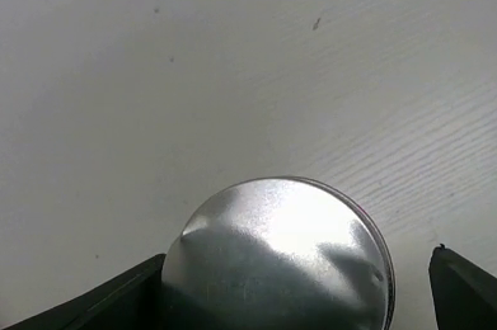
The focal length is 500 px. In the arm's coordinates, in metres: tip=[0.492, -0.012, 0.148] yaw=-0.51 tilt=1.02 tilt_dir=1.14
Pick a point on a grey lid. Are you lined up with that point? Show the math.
Grey lid: at (280, 276)
Where the gripper would land, going straight down: (303, 263)
Error right in the picture ≈ 0.000 m
Error up in the picture ≈ -0.004 m
Picture right, in the arm's axes = (cos(yaw), sin(yaw)) = (cos(-0.51), sin(-0.51)) = (0.873, -0.488)
Picture up, in the arm's axes = (-sin(yaw), cos(yaw)) = (0.488, 0.873)
Move = error right × picture right + error up × picture up = 0.000 × (0.873, -0.488) + (-0.004) × (0.488, 0.873) = (-0.002, -0.003) m
New position = tip + move = (0.492, -0.012) + (-0.002, -0.003) = (0.490, -0.015) m
Distance to move = √((-0.002)² + (-0.003)²) = 0.004 m
Lined up (within 0.02 m)? 0.004 < 0.02, so yes
